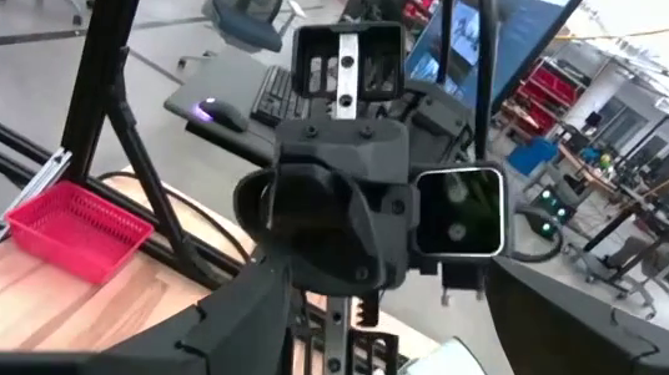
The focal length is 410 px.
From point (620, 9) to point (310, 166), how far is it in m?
5.90

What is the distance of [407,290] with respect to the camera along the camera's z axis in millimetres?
2435

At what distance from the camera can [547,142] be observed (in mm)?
5508

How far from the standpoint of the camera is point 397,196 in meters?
0.18

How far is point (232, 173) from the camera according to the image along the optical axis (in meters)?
2.39

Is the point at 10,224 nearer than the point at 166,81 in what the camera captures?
Yes

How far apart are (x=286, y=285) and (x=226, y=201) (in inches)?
84.58

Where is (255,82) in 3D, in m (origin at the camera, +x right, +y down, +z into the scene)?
(-0.242, -0.321, 1.268)

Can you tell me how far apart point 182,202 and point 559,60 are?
5771 millimetres

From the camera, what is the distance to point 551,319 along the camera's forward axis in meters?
0.07

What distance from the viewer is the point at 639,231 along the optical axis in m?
4.39

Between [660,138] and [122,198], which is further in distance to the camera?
[660,138]

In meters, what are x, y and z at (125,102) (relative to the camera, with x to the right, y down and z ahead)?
(-0.289, -0.117, 0.575)

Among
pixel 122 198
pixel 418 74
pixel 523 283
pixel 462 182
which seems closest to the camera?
pixel 523 283

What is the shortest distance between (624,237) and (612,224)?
24.5 cm

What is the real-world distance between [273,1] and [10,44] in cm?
164.1

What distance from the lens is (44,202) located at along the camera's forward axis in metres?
0.60

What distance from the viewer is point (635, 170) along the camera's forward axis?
453.0 centimetres

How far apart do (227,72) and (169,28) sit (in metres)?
2.68

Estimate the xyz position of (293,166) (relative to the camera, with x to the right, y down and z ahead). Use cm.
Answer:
(-1.2, -0.6, 12.1)

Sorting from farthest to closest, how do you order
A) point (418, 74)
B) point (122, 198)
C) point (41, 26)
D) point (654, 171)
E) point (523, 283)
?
point (654, 171)
point (41, 26)
point (418, 74)
point (122, 198)
point (523, 283)

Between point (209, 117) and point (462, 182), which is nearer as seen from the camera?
point (462, 182)

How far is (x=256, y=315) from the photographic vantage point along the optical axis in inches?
3.08
